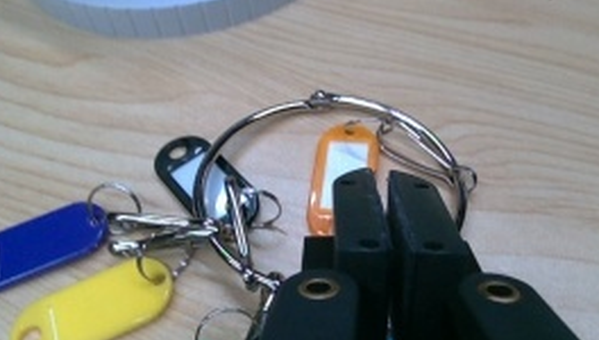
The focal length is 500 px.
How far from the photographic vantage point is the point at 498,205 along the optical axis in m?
0.161

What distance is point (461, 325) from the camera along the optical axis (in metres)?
0.069

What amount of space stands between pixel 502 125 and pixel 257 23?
115mm

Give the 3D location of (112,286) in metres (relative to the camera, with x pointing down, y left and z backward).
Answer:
(0.035, 0.055, -0.150)

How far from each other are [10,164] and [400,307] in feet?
0.541

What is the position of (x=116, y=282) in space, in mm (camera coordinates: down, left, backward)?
(34, 54, -150)

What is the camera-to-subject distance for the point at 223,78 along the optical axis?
0.677 ft

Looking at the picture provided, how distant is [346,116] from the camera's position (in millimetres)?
189

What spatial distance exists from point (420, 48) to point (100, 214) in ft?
0.460

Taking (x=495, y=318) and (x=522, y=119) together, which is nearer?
(x=495, y=318)

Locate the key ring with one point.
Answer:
(316, 105)

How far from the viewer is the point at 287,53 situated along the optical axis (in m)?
0.212

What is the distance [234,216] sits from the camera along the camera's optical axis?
163 millimetres

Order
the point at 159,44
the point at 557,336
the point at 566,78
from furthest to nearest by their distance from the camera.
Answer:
the point at 159,44 → the point at 566,78 → the point at 557,336

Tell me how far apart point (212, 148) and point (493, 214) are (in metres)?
0.100

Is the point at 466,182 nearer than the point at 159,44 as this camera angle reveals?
Yes

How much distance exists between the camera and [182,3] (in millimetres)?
214

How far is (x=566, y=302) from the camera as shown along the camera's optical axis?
13.9cm
